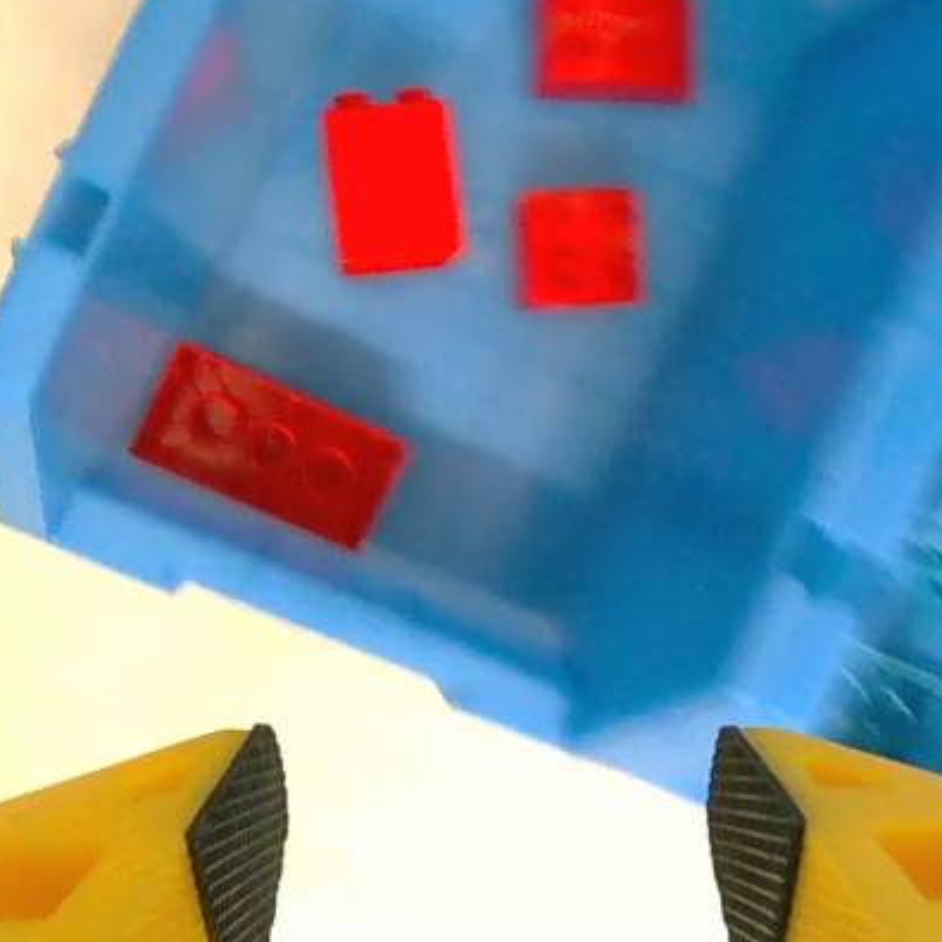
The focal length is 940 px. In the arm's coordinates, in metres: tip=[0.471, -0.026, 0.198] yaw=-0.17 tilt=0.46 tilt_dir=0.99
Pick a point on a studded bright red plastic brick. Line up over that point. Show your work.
Studded bright red plastic brick: at (229, 429)
Going straight down, the gripper lands at: (376, 532)
Offset right in the picture ≈ -0.038 m
Offset up in the picture ≈ 0.031 m
Picture right, in the arm's axes = (cos(yaw), sin(yaw)) = (cos(-0.17), sin(-0.17)) = (0.986, -0.169)
Picture up, in the arm's axes = (-sin(yaw), cos(yaw)) = (0.169, 0.986)
Move = offset right · picture right + offset up · picture up = -0.038 · (0.986, -0.169) + 0.031 · (0.169, 0.986) = (-0.032, 0.037) m
Target = tip + move = (0.471, -0.026) + (-0.032, 0.037) = (0.439, 0.011) m
Length of the move = √((-0.032)² + 0.037²) = 0.049 m
Already lined up (within 0.02 m)? 0.049 ≥ 0.02, so no
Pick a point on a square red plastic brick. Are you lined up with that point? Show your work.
Square red plastic brick: at (614, 22)
Going straight down, the gripper lands at: (376, 532)
Offset right in the picture ≈ 0.067 m
Offset up in the picture ≈ 0.141 m
Picture right, in the arm's axes = (cos(yaw), sin(yaw)) = (cos(-0.17), sin(-0.17)) = (0.986, -0.169)
Picture up, in the arm's axes = (-sin(yaw), cos(yaw)) = (0.169, 0.986)
Move = offset right · picture right + offset up · picture up = 0.067 · (0.986, -0.169) + 0.141 · (0.169, 0.986) = (0.090, 0.128) m
Target = tip + move = (0.471, -0.026) + (0.090, 0.128) = (0.561, 0.102) m
Length of the move = √(0.090² + 0.128²) = 0.156 m
Lined up (within 0.02 m)? 0.156 ≥ 0.02, so no
